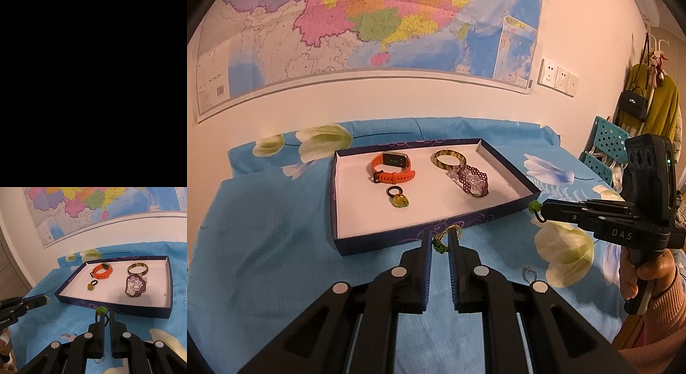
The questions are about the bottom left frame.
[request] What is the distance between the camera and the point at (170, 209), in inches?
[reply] 8.3 in.
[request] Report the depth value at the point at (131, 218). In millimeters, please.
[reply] 308 mm.
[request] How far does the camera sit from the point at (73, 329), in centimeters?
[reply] 20.8 cm.
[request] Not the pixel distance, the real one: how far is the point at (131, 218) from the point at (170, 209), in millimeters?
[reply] 145 mm.
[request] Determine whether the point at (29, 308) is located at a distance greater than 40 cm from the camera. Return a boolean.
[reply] False
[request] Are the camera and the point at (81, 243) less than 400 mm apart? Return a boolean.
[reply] False
